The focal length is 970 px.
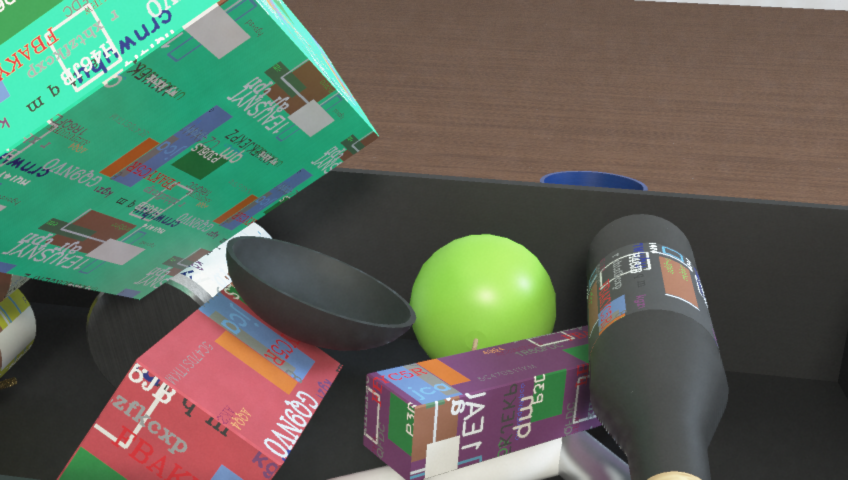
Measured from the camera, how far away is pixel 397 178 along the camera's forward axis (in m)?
0.639

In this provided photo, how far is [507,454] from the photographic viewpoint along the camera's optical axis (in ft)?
1.606

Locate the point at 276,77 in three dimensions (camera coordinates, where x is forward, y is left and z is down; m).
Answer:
(0.398, 0.061, -0.067)

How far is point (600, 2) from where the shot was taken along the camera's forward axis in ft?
12.002

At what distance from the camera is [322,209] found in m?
0.654

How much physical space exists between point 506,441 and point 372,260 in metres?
0.215

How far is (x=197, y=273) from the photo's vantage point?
1.807 ft

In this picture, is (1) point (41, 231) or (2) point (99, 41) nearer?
(2) point (99, 41)

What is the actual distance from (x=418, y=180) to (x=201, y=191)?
209mm

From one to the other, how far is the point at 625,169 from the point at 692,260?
677 mm

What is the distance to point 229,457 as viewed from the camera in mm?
382

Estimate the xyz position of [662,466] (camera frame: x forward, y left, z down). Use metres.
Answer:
(0.359, -0.089, 0.084)

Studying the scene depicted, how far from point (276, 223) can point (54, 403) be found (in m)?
0.184

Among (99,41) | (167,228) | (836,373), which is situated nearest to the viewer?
(99,41)

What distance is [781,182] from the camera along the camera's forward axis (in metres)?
1.145

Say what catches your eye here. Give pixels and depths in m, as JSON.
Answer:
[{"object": "box", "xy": [479, 404], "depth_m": 0.460}]

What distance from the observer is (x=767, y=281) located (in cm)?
62.2

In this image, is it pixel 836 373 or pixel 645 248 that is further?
pixel 836 373
